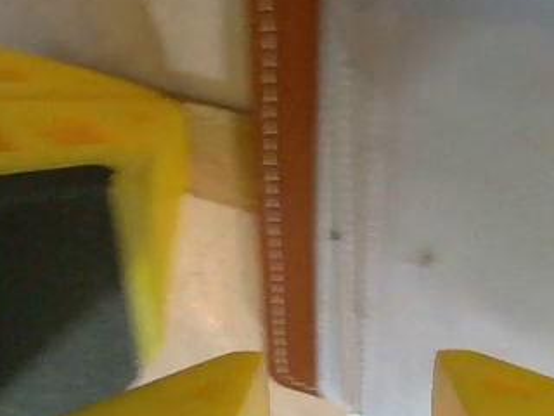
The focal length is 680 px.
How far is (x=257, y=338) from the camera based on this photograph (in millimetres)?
151

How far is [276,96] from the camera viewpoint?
0.345 feet

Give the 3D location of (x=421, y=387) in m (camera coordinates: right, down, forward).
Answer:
(0.025, 0.031, 0.119)

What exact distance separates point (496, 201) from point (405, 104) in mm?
18

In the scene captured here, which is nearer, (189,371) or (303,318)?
(189,371)

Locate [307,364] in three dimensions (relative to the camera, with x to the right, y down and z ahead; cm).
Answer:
(0.6, 3.1, 13.9)

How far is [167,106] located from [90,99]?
1.3 cm

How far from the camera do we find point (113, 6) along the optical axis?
0.377 ft

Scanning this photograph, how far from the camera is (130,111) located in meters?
0.108

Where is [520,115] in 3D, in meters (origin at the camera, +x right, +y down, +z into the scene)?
(0.030, -0.011, 0.081)

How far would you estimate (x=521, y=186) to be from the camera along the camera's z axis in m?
0.087

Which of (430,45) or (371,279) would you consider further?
(371,279)

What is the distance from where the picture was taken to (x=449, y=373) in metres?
0.082

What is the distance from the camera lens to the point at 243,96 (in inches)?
4.46

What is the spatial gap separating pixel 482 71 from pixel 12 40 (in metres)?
0.092

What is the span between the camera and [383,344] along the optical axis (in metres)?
0.118

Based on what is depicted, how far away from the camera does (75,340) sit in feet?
0.302

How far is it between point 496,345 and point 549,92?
4.4 cm

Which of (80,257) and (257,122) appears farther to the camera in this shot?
(257,122)
